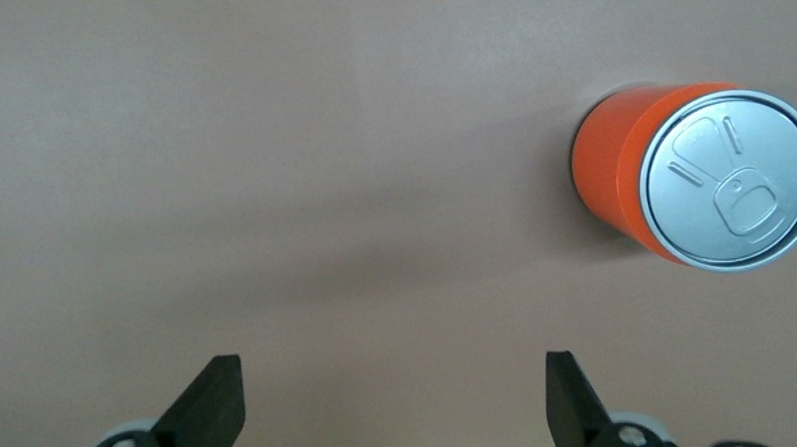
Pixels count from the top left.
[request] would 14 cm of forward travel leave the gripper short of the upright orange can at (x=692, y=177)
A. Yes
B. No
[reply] A. Yes
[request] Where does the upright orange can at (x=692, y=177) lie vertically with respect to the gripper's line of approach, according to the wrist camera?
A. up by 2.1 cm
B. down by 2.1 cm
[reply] A. up by 2.1 cm
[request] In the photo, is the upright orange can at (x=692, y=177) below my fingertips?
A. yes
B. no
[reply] B. no
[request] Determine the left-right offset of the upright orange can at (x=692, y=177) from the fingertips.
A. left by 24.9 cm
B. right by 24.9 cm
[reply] B. right by 24.9 cm
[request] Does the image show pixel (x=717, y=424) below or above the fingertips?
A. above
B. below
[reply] B. below
